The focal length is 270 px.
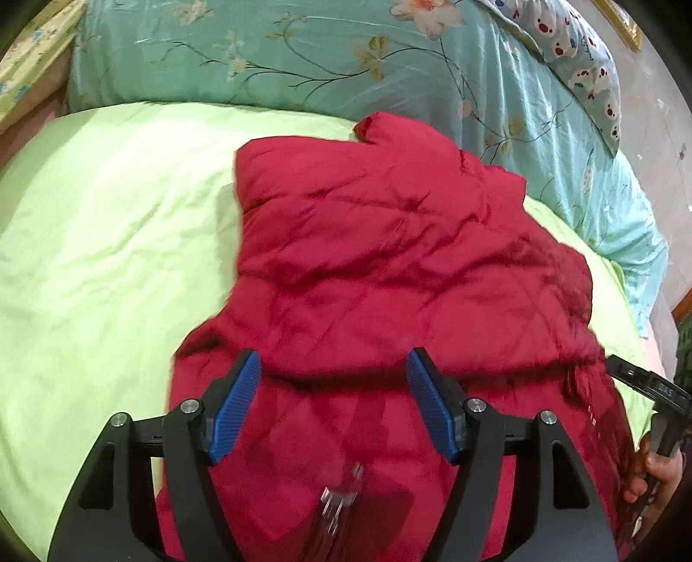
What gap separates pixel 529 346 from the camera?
0.139 metres

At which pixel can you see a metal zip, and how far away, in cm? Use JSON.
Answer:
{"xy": [339, 496], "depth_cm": 9.8}

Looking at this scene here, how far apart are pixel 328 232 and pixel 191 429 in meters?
0.108

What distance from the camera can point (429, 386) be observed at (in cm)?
8.4

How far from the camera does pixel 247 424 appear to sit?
10.8 centimetres

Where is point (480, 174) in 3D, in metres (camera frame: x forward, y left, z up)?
(0.296, -0.195, 0.145)

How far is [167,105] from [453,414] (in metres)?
0.456

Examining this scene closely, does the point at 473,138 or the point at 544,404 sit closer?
the point at 544,404

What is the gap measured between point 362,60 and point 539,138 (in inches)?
13.43

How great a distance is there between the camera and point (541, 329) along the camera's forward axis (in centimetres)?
14.8

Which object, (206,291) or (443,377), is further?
(206,291)

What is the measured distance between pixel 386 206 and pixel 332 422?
0.118 m

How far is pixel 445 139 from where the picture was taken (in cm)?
29.3

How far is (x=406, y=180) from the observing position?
15.4cm

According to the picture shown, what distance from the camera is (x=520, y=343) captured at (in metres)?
0.138

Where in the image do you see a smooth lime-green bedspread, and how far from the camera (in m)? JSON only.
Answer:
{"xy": [108, 242], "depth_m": 0.163}

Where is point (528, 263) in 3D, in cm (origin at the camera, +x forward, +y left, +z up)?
(16.3, -14.8, 1.5)

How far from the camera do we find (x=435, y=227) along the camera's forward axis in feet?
0.474
